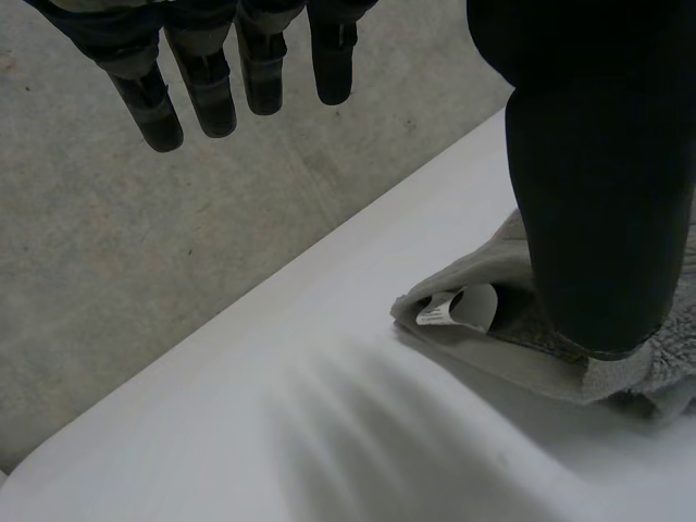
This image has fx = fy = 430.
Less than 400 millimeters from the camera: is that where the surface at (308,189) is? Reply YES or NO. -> NO
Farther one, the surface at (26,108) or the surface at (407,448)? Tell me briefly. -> The surface at (26,108) is deeper.
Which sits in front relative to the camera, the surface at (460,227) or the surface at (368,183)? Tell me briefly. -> The closer one is the surface at (460,227).
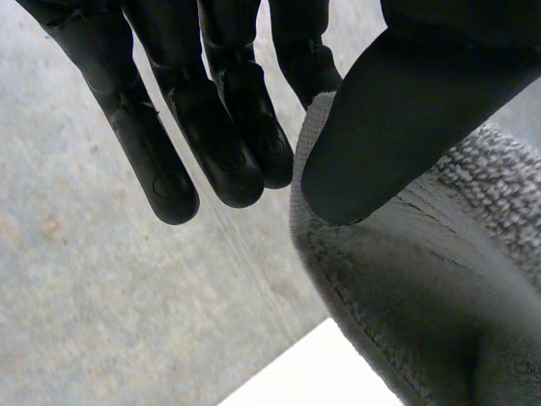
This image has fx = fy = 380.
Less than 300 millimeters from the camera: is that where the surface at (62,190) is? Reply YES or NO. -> NO
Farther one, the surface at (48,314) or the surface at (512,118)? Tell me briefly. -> The surface at (512,118) is deeper.
